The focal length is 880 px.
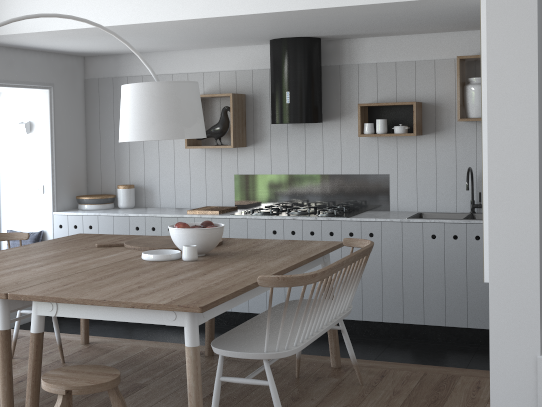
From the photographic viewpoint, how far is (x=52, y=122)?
761 cm

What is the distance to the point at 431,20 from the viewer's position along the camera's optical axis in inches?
241

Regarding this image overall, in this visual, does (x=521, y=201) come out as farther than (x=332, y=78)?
No

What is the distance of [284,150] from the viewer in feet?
24.5

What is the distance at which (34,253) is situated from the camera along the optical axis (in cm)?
504

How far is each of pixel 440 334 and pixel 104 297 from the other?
352 centimetres

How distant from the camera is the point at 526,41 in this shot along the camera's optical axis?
10.6ft

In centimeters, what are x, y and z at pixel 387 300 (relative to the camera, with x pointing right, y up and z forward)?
(86, -72, 668)

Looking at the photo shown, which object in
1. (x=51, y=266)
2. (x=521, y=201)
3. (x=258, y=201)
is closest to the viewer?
(x=521, y=201)

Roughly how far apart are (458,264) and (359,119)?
1.36 metres

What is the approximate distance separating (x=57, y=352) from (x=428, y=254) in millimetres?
2723

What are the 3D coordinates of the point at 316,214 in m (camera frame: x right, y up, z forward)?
(0.35, -0.08, 6.94)

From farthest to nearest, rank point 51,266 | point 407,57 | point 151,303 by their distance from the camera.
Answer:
point 407,57
point 51,266
point 151,303

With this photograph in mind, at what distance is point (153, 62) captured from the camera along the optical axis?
783 cm

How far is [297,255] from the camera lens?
4.81 m

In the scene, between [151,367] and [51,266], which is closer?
[51,266]

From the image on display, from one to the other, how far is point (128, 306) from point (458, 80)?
3874mm

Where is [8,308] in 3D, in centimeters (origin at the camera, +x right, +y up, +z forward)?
(-117, -47, 391)

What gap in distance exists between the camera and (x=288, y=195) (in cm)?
748

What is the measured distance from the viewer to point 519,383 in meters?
3.34

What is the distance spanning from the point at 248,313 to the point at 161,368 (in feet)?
5.84

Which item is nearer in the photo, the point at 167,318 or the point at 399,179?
the point at 167,318

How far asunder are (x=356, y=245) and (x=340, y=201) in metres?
2.33
